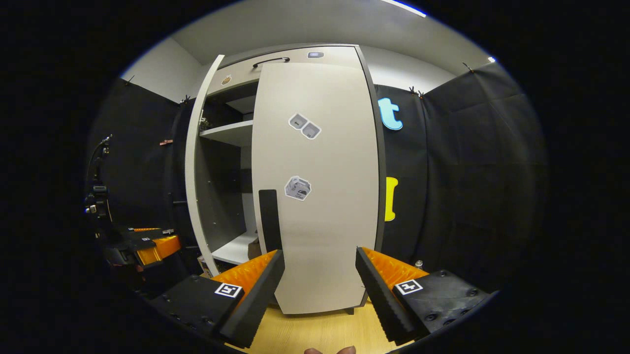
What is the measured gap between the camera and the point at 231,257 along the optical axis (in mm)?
394

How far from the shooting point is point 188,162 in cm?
32.1

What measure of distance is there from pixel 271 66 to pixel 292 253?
535 mm

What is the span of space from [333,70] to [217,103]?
406mm

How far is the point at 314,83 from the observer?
0.30m

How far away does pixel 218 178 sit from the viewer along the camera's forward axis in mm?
487

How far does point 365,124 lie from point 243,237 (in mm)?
646

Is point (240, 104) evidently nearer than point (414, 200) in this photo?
Yes

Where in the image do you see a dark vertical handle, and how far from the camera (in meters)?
[269,218], 0.283 meters

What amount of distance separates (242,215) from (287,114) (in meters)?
0.56

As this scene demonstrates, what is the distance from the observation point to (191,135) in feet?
1.05

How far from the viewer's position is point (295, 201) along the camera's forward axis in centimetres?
30.2

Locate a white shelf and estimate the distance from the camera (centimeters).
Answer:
(226, 132), 39.8 centimeters

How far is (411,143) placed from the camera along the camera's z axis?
851 millimetres

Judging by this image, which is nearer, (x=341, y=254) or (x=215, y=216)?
(x=341, y=254)

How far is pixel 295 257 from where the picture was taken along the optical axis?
12.07 inches

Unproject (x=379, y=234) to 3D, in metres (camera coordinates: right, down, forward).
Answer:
(0.141, 0.133, 0.308)

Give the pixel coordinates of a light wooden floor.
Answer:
[320, 332]

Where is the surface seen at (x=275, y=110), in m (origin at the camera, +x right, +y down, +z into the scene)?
(-0.087, -0.173, 0.300)

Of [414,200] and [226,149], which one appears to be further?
[414,200]
